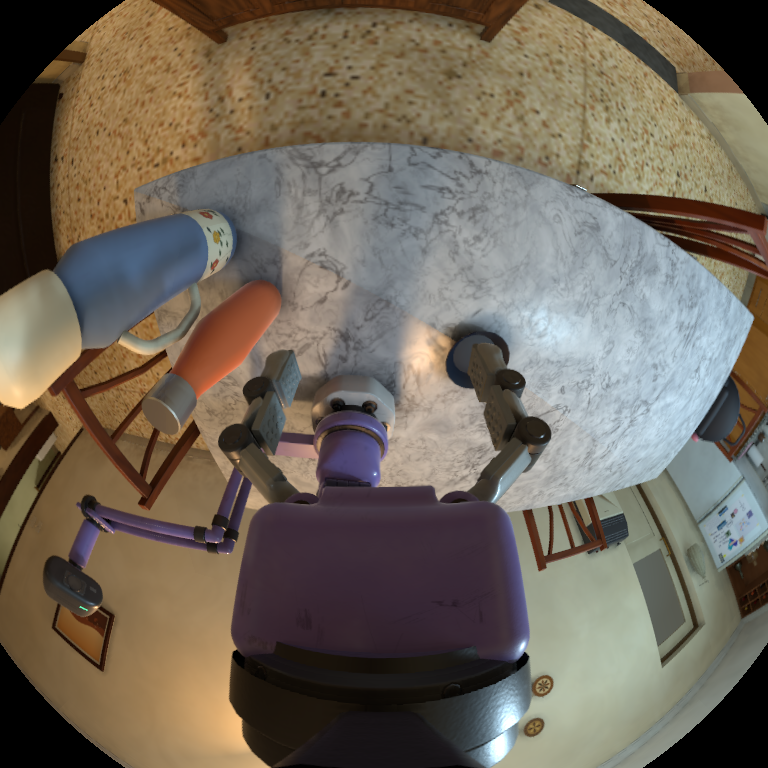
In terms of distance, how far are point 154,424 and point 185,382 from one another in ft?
0.157

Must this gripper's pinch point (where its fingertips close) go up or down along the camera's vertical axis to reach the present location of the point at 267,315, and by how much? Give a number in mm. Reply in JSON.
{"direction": "up", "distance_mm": 77}

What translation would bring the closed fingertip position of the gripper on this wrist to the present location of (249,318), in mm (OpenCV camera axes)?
(-152, -63, 156)

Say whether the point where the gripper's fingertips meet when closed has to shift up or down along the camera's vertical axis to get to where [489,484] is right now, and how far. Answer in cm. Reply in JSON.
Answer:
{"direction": "down", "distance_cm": 4.1}

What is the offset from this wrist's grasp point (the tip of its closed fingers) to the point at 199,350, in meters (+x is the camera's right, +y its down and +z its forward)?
(-0.171, -0.019, 0.089)

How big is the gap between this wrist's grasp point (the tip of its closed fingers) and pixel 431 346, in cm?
32.1

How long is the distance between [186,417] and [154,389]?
0.036 m

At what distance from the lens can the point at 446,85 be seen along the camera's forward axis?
592 millimetres

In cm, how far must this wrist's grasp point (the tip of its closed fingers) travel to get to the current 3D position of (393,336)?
30.4

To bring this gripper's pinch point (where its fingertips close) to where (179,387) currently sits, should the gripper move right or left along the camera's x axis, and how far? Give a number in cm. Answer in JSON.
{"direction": "left", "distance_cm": 16.6}

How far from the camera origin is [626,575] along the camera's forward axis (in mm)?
1082

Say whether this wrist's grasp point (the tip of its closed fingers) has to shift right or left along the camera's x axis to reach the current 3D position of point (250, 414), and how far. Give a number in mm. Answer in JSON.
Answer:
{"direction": "left", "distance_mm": 49}

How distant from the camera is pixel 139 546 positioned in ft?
3.417

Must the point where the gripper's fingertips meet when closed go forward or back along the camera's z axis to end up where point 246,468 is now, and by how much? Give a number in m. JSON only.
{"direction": "back", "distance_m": 0.047}

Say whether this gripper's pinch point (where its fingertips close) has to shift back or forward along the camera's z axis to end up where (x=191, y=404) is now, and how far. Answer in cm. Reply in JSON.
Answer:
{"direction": "forward", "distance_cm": 6.6}

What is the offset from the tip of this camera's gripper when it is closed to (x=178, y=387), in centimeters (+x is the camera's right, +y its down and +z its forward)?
(-16.6, 1.4, 5.4)

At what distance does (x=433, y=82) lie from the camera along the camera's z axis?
587 mm

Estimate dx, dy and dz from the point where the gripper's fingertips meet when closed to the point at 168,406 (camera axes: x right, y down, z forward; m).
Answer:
(-0.164, 0.029, 0.039)

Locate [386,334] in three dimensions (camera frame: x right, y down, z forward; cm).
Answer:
(0.4, -7.6, 42.5)

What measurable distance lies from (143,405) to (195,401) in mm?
48
